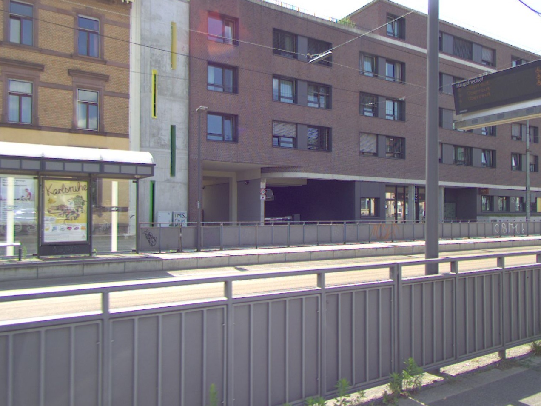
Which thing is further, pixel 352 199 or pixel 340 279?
pixel 352 199

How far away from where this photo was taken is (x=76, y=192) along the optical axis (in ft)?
40.1

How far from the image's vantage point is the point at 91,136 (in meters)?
21.5

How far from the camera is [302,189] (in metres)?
36.5

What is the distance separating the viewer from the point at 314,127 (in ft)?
96.0

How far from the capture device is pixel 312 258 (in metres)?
13.6

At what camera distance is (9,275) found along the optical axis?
9.46 m

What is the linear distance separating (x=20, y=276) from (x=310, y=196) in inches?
1089

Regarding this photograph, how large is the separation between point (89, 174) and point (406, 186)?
28026 mm

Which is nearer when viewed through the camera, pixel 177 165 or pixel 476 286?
pixel 476 286

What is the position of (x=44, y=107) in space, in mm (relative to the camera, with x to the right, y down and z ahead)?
(-11170, -4502, 20440)

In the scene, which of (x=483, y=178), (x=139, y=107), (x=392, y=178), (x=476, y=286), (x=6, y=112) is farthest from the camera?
(x=483, y=178)

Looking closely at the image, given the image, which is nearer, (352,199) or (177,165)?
(177,165)

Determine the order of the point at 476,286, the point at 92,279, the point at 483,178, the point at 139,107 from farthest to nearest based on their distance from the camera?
the point at 483,178
the point at 139,107
the point at 92,279
the point at 476,286

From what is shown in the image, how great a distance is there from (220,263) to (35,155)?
554cm

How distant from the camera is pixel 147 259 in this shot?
438 inches

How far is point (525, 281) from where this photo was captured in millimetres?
4236

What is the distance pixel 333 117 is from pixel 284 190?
34.4ft

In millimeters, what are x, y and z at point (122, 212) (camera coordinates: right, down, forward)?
(-7988, 491, 22380)

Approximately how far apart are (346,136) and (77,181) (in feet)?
71.7

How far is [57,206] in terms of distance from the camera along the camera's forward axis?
11.9 meters

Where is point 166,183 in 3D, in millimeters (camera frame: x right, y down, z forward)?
(-5963, -1075, 23774)

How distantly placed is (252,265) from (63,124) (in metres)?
14.3
